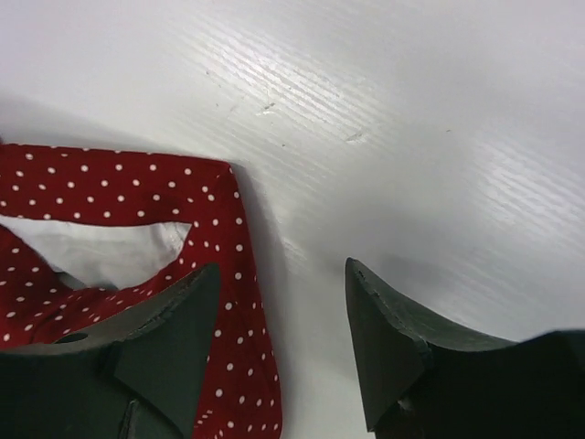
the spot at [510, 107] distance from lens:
14 cm
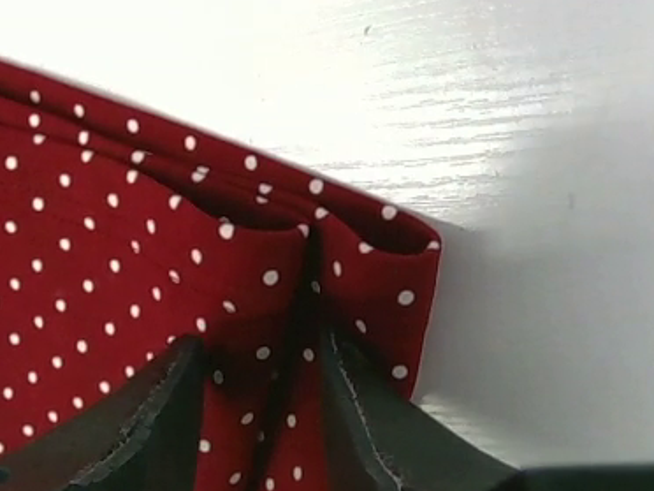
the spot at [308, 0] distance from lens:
14 cm
